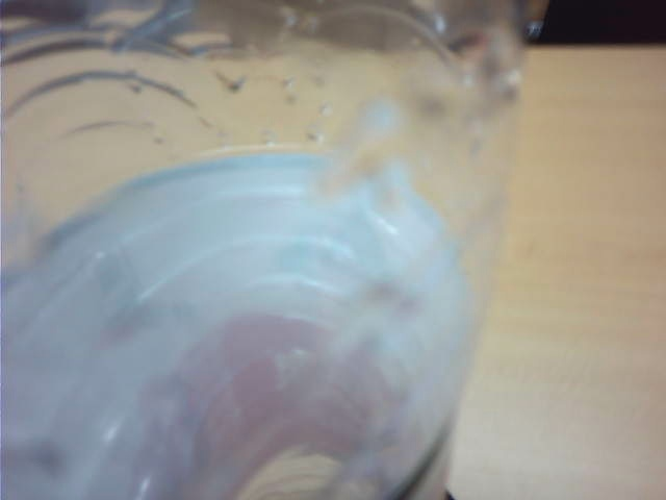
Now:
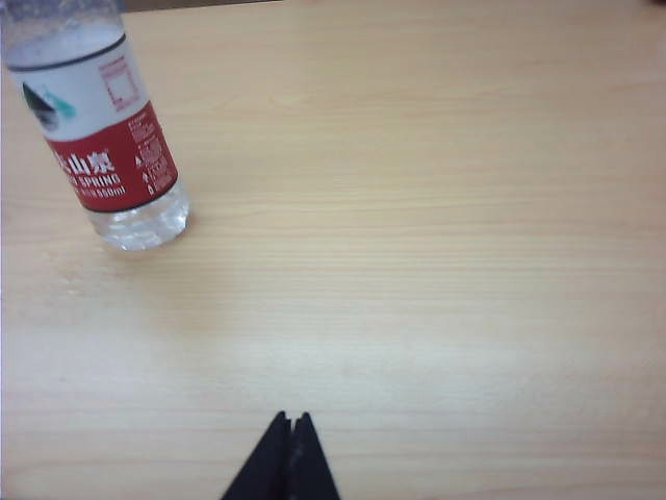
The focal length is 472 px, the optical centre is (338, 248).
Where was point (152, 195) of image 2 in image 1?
out of view
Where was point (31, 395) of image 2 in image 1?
out of view
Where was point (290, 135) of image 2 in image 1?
[524, 348]
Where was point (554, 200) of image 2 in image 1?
out of view
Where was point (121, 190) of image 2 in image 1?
out of view
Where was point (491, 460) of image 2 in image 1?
out of view
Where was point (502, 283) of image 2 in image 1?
out of view
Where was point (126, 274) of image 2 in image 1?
out of view
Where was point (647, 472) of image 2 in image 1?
out of view
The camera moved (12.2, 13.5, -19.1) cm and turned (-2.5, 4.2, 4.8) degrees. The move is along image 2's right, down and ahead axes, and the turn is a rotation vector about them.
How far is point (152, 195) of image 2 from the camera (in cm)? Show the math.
Same point in image 1: out of view, so can't triangulate
Estimated depth ≈ 30.0 cm
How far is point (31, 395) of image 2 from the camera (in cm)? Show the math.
Same point in image 1: out of view, so can't triangulate
Estimated depth ≈ 23.9 cm
